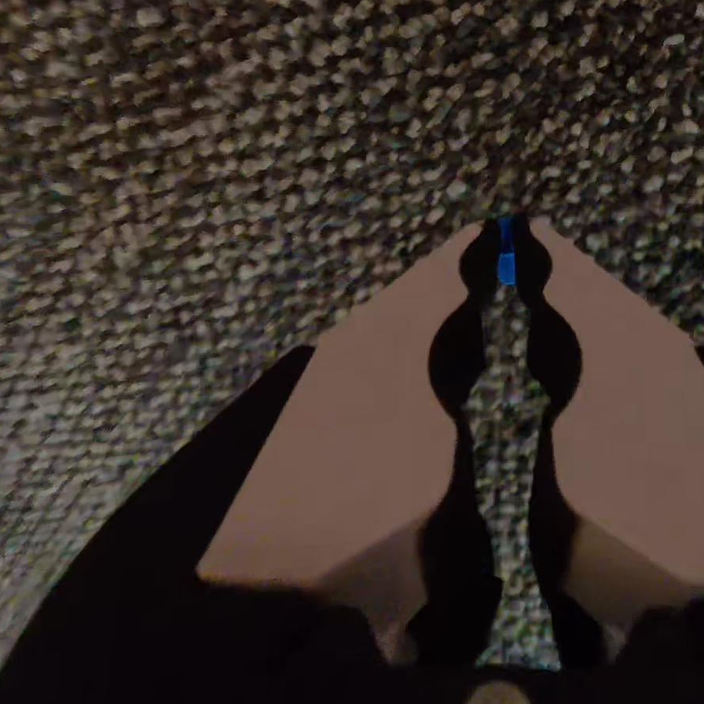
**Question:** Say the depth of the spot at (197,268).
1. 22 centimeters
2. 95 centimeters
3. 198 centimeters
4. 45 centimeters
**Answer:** 1

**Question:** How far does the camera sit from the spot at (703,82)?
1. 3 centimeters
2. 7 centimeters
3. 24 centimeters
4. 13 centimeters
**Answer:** 4

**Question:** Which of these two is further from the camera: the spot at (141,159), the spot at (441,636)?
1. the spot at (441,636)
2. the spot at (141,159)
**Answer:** 1

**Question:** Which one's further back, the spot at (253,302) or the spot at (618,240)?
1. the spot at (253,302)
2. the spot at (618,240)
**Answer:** 1

